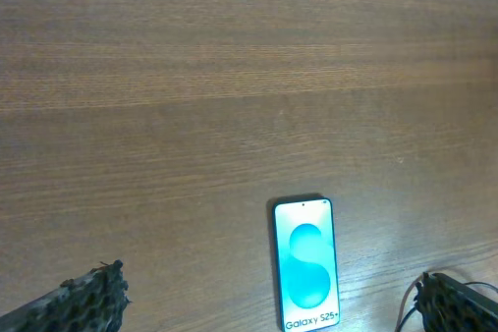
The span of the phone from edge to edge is 0.073 m.
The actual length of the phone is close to 0.155 m.
